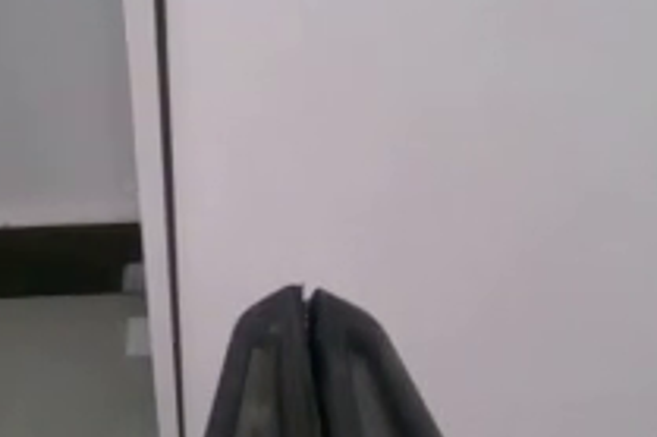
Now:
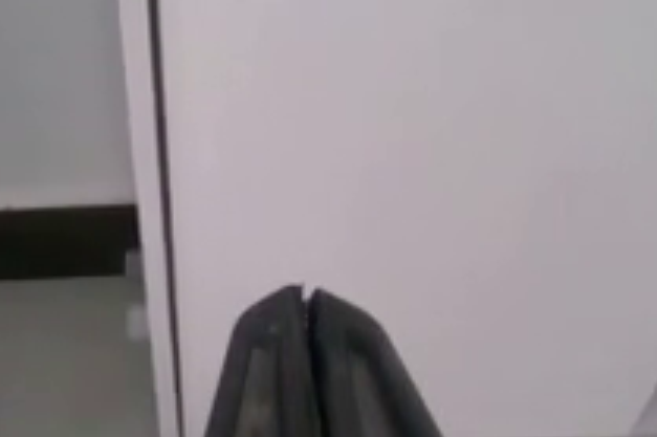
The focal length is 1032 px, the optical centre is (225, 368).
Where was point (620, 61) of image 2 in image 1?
[640, 99]
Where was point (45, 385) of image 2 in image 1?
[44, 405]
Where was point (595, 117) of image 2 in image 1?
[613, 155]
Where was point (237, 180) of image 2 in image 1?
[244, 215]
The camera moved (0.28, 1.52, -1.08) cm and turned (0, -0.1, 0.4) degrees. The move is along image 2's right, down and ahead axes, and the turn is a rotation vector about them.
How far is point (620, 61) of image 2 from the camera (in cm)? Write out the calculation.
Same point in image 1: (640, 99)
Lens distortion: small
With the camera's turn undone = (640, 99) rotated by (0, 0.1, -0.4) degrees = (640, 96)
Shift in y = 96 - 61 = 35 px
Pixels from centre = 96 - 368 = -272 px
Depth = (focal length * move down - pixels from centre * move ahead) / shift = (1032 * 1.52 - (-272) * (-1.08)) / 35 = (1568.64 - 293.76) / 35 = 1274.88 / 35 = 36.4 cm
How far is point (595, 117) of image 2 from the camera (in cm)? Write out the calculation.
Same point in image 1: (613, 155)
Lens distortion: small
With the camera's turn undone = (613, 155) rotated by (0, 0.1, -0.4) degrees = (614, 152)
Shift in y = 152 - 117 = 35 px
Pixels from centre = 152 - 368 = -216 px
Depth = (focal length * move down - pixels from centre * move ahead) / shift = (1032 * 1.52 - (-216) * (-1.08)) / 35 = (1568.64 - 233.28) / 35 = 1335.36 / 35 = 38.2 cm
